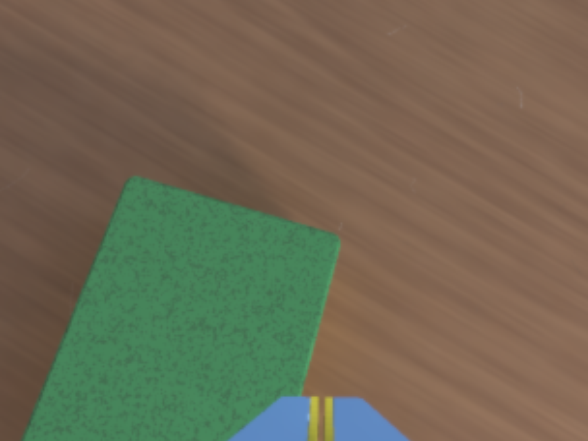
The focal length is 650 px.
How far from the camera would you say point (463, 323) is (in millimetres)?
230

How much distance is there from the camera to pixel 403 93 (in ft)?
0.82

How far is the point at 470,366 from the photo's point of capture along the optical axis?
0.744ft

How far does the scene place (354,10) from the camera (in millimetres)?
258

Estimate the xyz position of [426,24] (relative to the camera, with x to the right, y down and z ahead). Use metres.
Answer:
(0.055, -0.081, 0.259)

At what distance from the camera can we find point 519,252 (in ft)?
0.78

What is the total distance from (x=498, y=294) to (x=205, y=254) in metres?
0.11

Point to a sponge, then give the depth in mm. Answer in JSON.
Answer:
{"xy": [176, 337], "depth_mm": 183}

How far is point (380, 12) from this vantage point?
25.9cm

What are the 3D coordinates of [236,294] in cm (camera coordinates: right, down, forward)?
(-1.6, 2.1, 18.7)

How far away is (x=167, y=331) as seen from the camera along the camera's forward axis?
0.601ft

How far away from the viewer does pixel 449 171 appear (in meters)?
0.24
